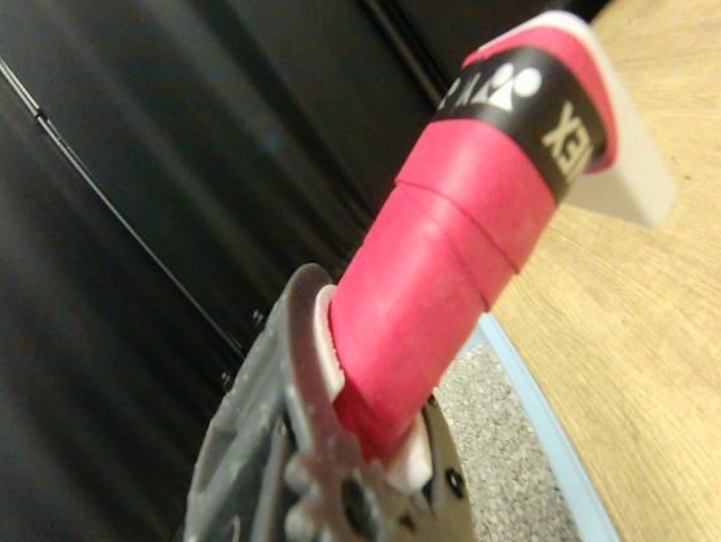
foreground pick, the surface at 463,4 vs the surface at 650,410	surface at 650,410
dist the surface at 650,410 to the surface at 116,333 (meters)	0.641
the surface at 10,502 distance to camera (meters)	0.500
the surface at 9,146 depth (meters)	0.518
the surface at 498,413 camera depth (meters)	0.237
estimated 3D distance, the surface at 9,146 to the surface at 265,23 (meters)	0.424
